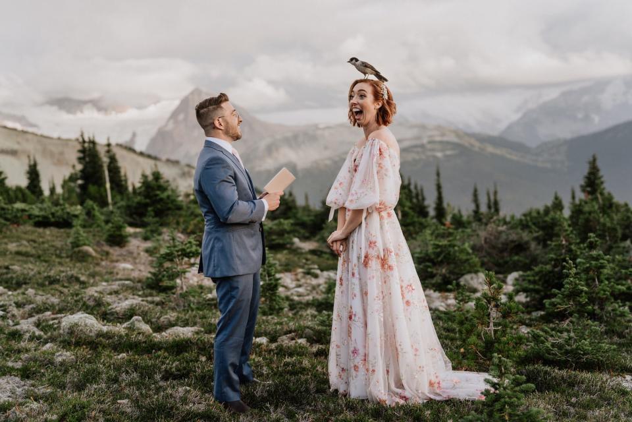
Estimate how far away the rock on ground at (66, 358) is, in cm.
550.0
